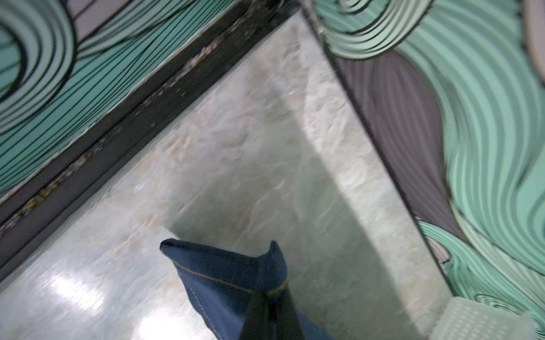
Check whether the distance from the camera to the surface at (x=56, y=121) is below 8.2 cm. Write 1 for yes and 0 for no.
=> 0
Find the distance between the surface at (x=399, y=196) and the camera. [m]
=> 0.313
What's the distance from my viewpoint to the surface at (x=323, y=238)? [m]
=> 0.264
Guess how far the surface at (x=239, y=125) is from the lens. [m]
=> 0.198
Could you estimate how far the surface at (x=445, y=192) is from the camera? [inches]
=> 11.5
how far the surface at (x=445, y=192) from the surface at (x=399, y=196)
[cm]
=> 6.2
